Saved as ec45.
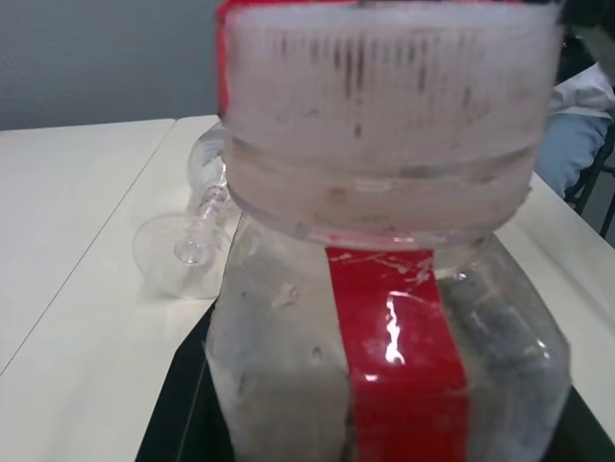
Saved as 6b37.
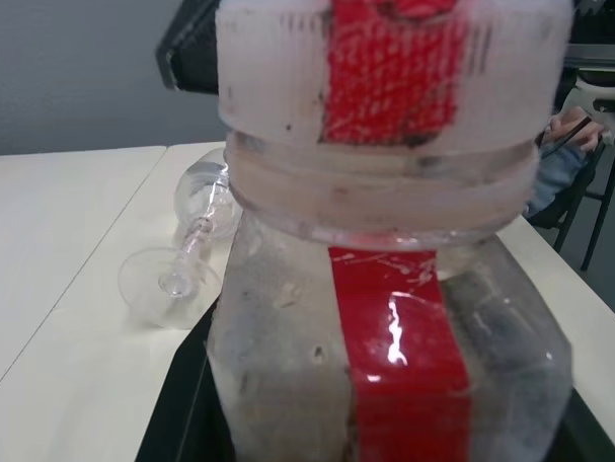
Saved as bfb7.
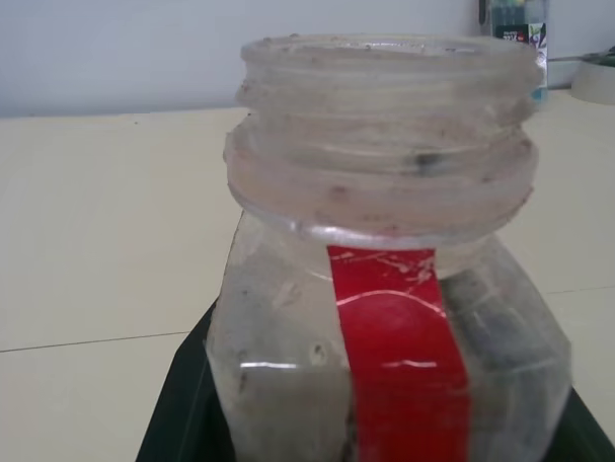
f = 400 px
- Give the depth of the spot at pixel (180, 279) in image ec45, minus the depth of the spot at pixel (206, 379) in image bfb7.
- 21.9 cm
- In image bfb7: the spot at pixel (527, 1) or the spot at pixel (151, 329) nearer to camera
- the spot at pixel (151, 329)
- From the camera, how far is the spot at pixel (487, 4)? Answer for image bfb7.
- 47.5 cm
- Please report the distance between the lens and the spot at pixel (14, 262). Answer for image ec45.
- 32.3 cm
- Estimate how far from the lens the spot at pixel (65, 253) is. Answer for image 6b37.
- 36.6 cm
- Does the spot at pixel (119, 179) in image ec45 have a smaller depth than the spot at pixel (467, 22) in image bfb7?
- yep
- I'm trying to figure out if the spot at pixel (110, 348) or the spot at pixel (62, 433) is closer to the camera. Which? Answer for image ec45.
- the spot at pixel (62, 433)
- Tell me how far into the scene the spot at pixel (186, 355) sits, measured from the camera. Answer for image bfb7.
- 7.2 cm
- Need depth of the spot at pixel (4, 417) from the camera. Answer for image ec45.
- 21.2 cm
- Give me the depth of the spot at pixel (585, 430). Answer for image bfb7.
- 6.5 cm
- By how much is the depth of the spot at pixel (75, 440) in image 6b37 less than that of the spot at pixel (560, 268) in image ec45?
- 5.6 cm
